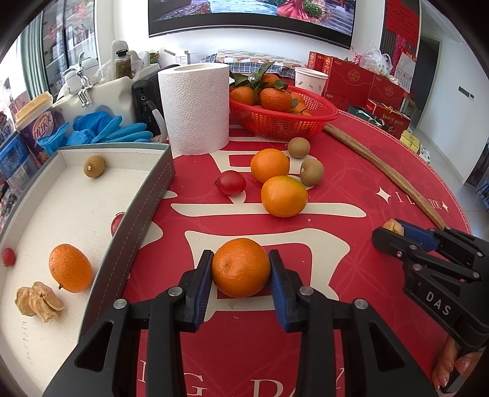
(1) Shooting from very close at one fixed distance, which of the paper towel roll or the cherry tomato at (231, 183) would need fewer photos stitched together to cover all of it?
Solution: The cherry tomato
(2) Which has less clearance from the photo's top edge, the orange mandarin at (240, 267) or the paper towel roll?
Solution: The paper towel roll
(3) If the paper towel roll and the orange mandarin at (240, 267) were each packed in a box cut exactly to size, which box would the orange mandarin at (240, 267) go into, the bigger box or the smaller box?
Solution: The smaller box
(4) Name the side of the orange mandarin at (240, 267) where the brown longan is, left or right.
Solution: Left
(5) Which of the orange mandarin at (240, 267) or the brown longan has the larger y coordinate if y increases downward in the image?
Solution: The orange mandarin
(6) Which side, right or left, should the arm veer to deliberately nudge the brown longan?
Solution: Left
